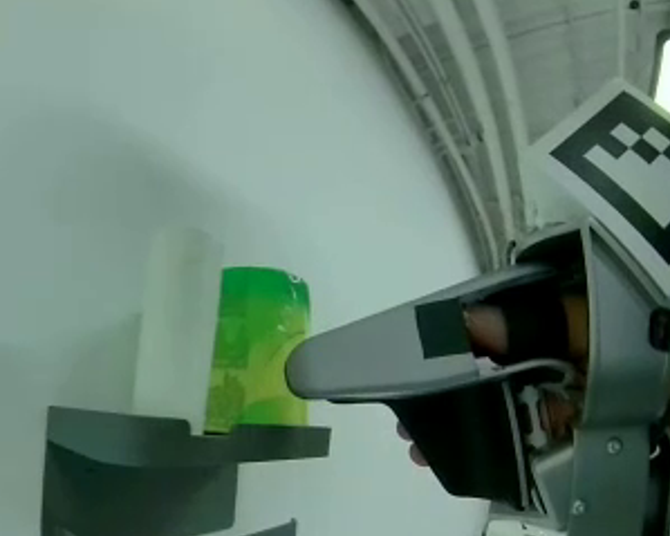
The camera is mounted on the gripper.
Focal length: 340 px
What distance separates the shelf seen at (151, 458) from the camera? 3.9in
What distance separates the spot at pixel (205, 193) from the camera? 11.7in
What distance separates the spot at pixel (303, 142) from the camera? 19.9in
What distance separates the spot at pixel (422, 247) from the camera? 37.4in
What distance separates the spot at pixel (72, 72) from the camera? 8.1in
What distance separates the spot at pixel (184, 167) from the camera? 11.1in
